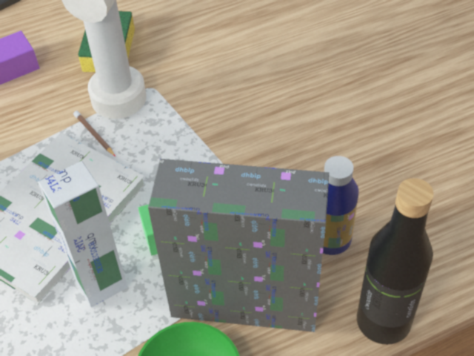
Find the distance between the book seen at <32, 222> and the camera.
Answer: Looks like 916 mm.
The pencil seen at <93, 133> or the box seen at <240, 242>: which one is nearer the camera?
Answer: The box.
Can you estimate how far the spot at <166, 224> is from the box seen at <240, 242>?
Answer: Around 70 mm.
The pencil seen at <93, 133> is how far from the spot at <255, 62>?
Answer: Somewhere around 253 mm.
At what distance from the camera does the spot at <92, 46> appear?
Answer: The spot at <92, 46> sits about 958 mm away.
